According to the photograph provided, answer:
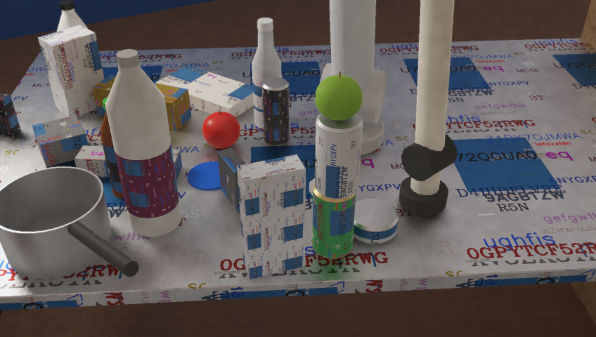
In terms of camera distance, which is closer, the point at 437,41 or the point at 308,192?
the point at 437,41

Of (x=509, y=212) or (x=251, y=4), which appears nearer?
(x=509, y=212)

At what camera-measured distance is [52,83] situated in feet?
4.359

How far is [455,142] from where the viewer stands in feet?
4.144

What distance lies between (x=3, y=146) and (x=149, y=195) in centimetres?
46.7

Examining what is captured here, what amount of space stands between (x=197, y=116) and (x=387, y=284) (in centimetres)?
61.7

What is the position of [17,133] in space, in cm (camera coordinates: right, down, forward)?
(-59.2, -7.5, 128.9)

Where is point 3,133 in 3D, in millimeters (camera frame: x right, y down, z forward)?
(-618, -74, 1278)

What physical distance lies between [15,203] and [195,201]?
0.970 feet

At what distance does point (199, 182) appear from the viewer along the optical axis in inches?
44.84

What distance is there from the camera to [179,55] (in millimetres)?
1610

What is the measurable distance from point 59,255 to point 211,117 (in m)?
0.417

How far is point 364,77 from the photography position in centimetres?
114.1

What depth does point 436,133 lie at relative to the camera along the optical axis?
99.1cm

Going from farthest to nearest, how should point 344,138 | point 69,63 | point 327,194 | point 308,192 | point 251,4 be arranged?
point 251,4
point 69,63
point 308,192
point 327,194
point 344,138

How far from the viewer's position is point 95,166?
114.6 cm

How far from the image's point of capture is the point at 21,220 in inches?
40.33
